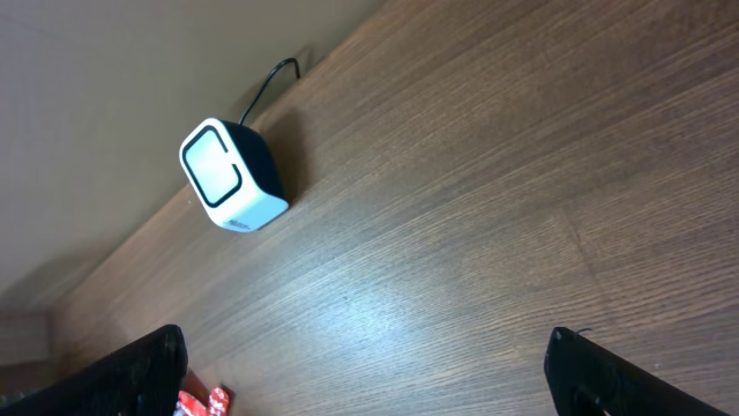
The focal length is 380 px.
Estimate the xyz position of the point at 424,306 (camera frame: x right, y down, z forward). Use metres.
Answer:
(0.055, 0.094, 0.353)

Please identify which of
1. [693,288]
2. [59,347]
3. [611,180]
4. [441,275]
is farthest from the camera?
[59,347]

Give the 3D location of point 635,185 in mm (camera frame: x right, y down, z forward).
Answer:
(196, -16, 270)

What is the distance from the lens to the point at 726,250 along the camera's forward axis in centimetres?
24.0

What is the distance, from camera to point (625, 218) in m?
0.272

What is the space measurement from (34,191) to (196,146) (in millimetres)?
269

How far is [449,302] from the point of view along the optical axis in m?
0.340

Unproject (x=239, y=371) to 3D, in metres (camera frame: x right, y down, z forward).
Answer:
(-0.165, 0.215, 0.487)

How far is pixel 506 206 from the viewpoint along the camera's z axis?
1.050ft

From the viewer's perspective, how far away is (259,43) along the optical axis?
41.8cm

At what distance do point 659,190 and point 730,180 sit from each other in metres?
0.036

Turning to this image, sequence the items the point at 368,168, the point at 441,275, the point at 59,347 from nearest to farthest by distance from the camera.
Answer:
the point at 441,275
the point at 368,168
the point at 59,347

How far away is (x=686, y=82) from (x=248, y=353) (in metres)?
0.515

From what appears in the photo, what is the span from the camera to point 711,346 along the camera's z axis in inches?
9.44

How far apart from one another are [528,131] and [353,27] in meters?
0.244

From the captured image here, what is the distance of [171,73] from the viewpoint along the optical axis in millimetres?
414

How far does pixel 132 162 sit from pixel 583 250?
557mm

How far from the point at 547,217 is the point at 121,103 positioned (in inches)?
18.26

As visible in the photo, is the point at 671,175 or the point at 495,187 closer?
the point at 671,175

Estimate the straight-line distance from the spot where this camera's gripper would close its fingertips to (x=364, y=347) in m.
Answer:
0.311

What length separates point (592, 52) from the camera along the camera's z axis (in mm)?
293

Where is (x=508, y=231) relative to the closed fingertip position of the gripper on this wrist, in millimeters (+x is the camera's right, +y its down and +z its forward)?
(121, -14, 222)

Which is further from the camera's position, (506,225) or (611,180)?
(506,225)

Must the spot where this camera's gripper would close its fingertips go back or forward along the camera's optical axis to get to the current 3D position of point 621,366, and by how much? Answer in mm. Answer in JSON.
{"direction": "back", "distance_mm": 24}

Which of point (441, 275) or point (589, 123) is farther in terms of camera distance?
point (441, 275)

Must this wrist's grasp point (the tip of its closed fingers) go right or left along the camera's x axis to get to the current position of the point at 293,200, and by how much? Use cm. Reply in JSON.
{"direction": "left", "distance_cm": 8.8}

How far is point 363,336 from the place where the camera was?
38.8cm
